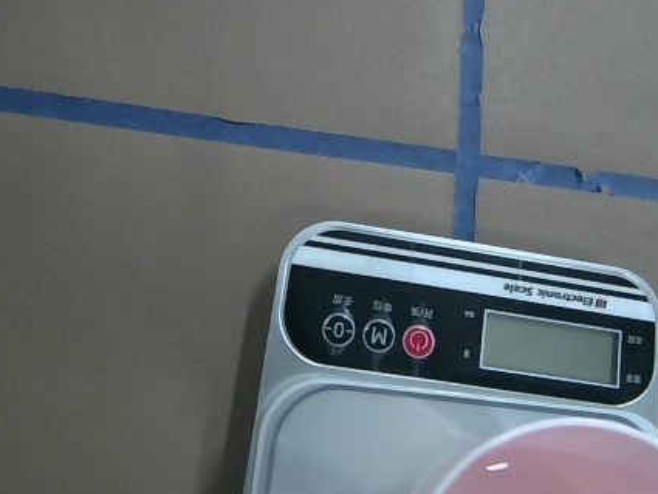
(1) How much distance separates the camera from point (x=203, y=298)? Use m. Number only.
Solution: 0.271
(2) Report the depth value at point (x=181, y=353). Use m. Number only.
Solution: 0.267
(3) What depth does the camera see point (x=647, y=47) at? Use m. Number only.
Solution: 0.314
(4) the depth at point (x=265, y=217)? Use m. Number only.
Solution: 0.278
(5) Which is at a greater distance from the camera, point (x=76, y=181) or point (x=643, y=33)?
Solution: point (x=643, y=33)
(6) How far does the camera sit from point (x=130, y=84)? Use m. Number only.
Solution: 0.280
(7) Compute the norm of the vector from point (x=130, y=84) to point (x=181, y=353). Use m. Number only.
Solution: 0.105
